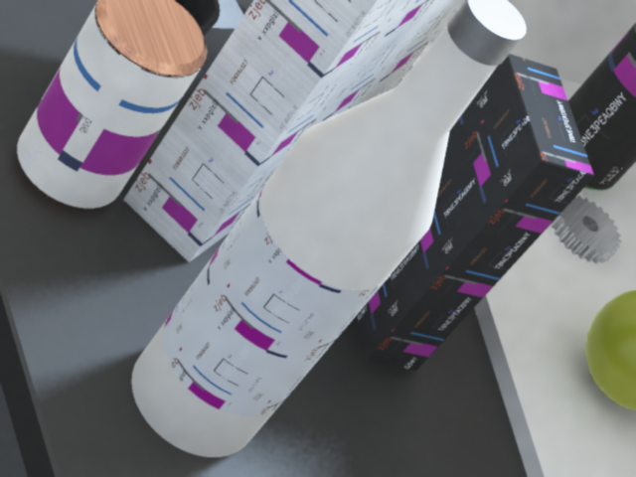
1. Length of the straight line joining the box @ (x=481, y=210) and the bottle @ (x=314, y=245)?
17.4 cm or so.
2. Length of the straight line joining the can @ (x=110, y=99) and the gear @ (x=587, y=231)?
40.5 cm or so.
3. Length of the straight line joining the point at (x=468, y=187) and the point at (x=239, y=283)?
18.5 cm or so.
